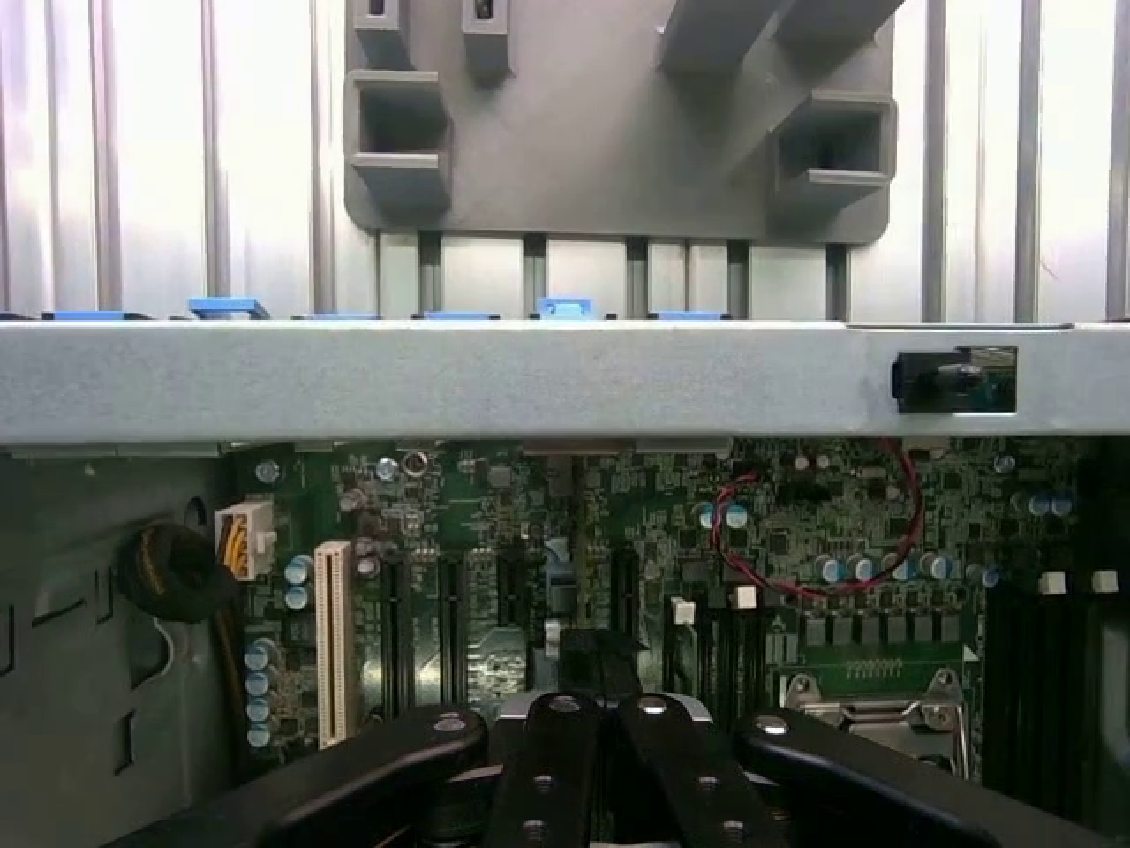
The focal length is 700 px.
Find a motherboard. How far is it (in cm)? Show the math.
Pixel: (433, 573)
Edge pixels: (245, 598), (986, 609)
Size in pixels = √((986 − 245)² + (609 − 598)²) = 741 px
Real size ≈ 27.4 cm
Depth = focal length × real size / size in pixels = 700 × 27.4 / 741 = 25.9 cm
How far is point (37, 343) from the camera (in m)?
0.094
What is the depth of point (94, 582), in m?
0.174
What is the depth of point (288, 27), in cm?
25.7
